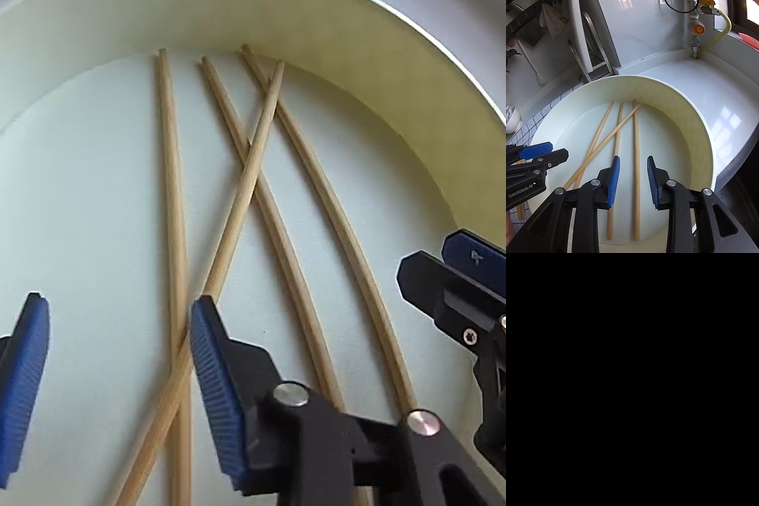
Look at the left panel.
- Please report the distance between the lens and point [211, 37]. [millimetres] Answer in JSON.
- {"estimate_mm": 212}
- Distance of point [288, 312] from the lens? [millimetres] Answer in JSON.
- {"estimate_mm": 193}
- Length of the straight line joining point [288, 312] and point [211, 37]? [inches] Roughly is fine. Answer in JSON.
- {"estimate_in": 5}
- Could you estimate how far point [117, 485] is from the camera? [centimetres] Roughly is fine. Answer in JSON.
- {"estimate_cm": 15}
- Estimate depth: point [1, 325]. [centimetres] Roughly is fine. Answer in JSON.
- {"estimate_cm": 15}
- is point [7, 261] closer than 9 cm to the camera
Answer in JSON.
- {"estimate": false}
